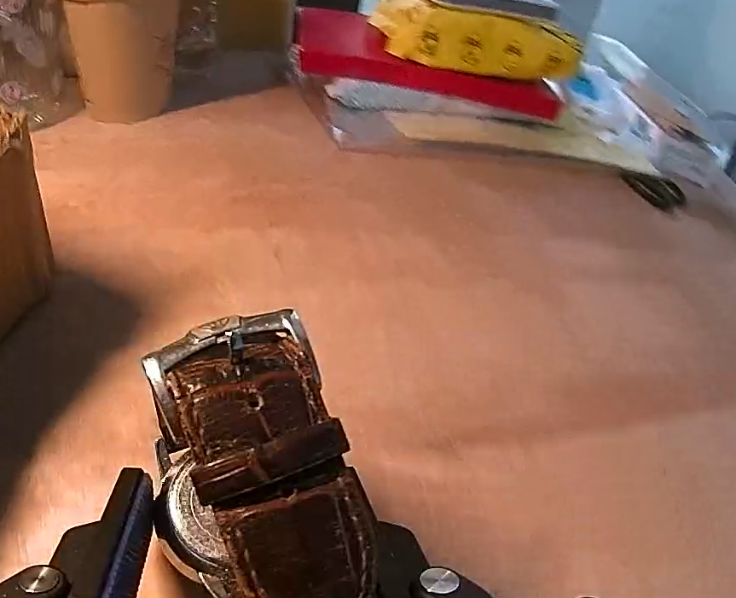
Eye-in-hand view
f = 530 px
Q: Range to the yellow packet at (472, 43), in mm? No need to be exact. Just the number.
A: 300
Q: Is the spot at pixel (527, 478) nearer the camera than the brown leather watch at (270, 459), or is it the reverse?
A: brown leather watch at (270, 459)
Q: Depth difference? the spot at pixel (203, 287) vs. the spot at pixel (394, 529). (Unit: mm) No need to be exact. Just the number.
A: 90
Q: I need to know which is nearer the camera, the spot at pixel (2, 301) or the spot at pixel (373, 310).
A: spot at pixel (2, 301)
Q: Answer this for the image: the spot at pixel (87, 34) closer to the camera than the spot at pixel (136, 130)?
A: yes
